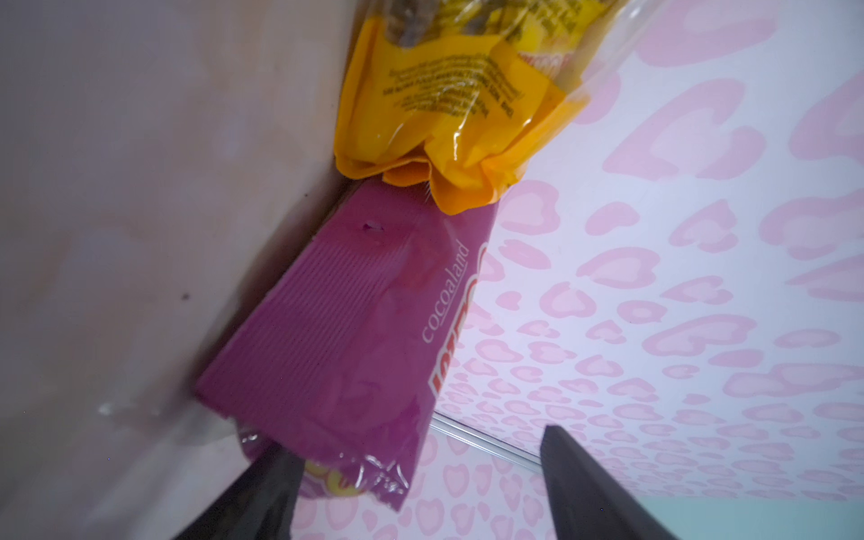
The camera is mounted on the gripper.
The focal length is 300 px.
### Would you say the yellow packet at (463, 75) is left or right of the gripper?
Right, that's it.

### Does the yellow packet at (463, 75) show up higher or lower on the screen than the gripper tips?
The yellow packet at (463, 75) is higher in the image.

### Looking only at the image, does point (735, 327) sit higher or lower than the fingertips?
Point (735, 327) is higher in the image.

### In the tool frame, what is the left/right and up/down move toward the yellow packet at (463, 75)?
You'd move 1.3 cm right and 9.5 cm up.

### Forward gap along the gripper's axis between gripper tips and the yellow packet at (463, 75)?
Approx. 3.3 cm.

